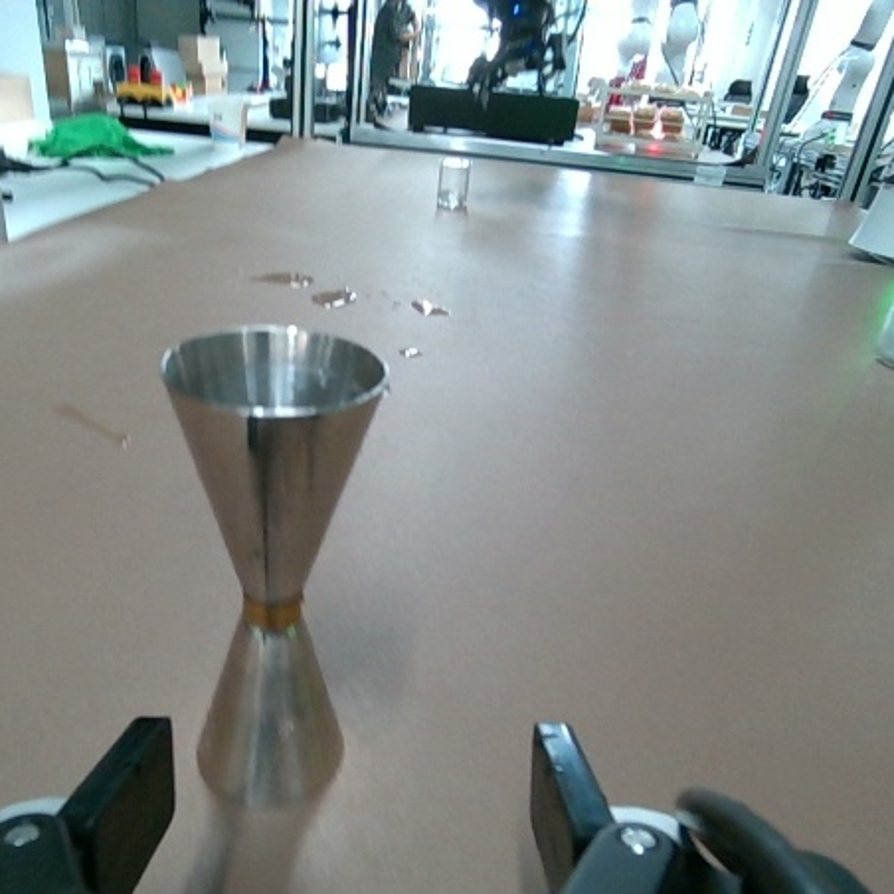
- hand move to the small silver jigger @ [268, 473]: Left 1.6 cm / up 6.5 cm / back 0.7 cm.
